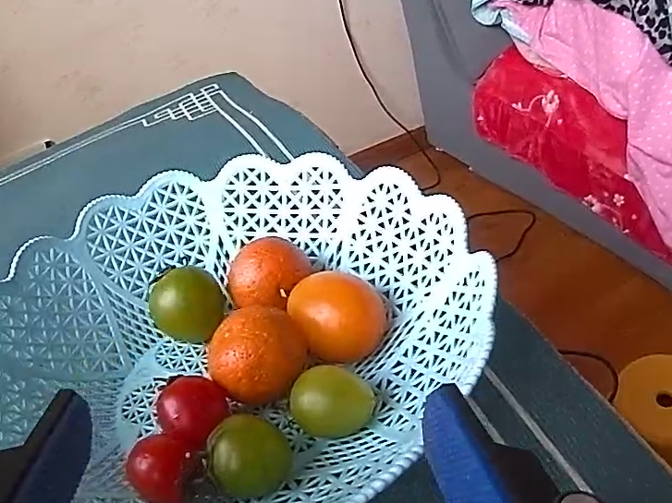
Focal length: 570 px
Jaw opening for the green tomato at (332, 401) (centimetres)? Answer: About 2.9 cm.
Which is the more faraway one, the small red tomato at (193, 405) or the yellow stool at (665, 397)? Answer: The yellow stool.
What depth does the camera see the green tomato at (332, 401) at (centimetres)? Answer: About 18.9 cm.
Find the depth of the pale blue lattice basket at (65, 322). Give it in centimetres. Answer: About 25.8 cm.
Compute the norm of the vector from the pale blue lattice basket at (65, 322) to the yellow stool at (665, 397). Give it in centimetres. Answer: About 89.4 cm.
